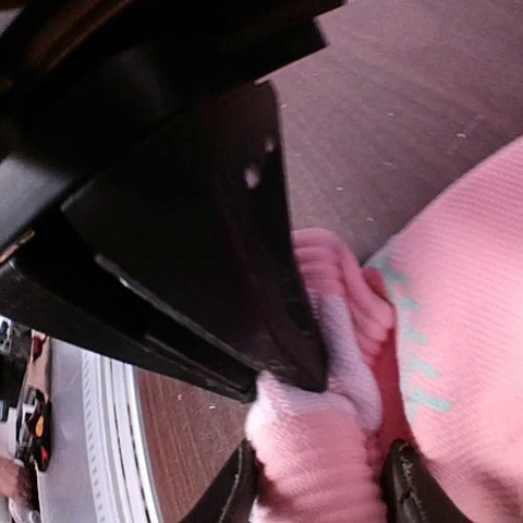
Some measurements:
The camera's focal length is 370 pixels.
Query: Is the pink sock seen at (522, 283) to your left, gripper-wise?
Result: no
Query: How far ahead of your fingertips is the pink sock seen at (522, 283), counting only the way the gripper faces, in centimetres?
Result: The pink sock seen at (522, 283) is 0.6 cm ahead.
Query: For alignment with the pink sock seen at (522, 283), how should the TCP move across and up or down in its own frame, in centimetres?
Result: Aligning the claw with the pink sock seen at (522, 283) in the gripper's own frame takes 4.6 cm right and 5.1 cm up.
